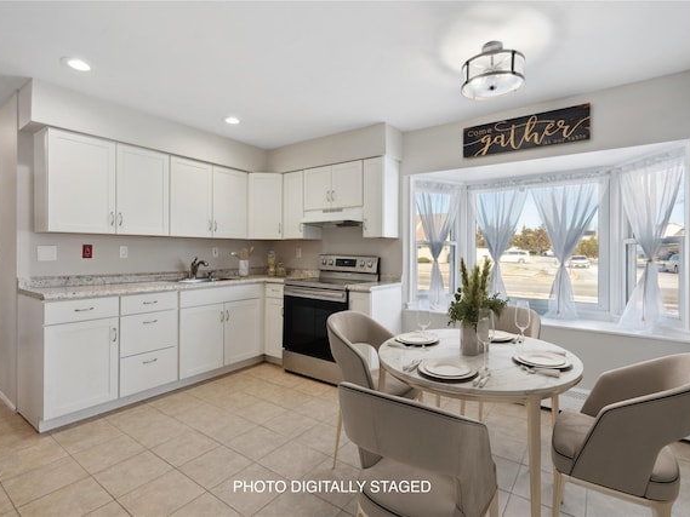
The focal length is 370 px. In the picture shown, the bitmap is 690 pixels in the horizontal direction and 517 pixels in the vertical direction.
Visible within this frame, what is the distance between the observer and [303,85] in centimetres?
273

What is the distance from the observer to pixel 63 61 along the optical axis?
2.31 meters

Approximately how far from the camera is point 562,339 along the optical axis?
3036 mm

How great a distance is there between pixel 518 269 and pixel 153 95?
360cm

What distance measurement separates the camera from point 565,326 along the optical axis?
3.02 m

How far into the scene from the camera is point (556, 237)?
349 centimetres

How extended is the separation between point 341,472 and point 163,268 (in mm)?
2726

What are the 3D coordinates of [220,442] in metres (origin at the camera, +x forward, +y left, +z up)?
(2.39, 0.82, -1.20)

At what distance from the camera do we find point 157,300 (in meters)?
3.03

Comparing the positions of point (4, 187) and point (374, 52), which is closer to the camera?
point (374, 52)

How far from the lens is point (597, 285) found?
333 cm

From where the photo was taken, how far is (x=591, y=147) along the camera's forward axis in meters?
2.85

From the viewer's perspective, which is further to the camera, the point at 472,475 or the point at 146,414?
the point at 146,414

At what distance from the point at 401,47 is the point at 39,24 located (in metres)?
2.01

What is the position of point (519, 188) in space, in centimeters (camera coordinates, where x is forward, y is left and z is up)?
(368, -170, 69)

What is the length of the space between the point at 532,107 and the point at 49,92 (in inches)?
145

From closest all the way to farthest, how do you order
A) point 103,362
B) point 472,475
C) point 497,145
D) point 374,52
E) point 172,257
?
point 472,475 < point 374,52 < point 103,362 < point 497,145 < point 172,257

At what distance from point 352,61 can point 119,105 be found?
2.03m

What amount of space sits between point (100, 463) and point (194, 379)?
1.29m

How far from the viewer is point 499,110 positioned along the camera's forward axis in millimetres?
3219

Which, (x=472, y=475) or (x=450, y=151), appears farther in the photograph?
(x=450, y=151)

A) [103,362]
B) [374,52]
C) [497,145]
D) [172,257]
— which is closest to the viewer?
[374,52]

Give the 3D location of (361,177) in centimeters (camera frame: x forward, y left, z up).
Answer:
(370, -16, 81)
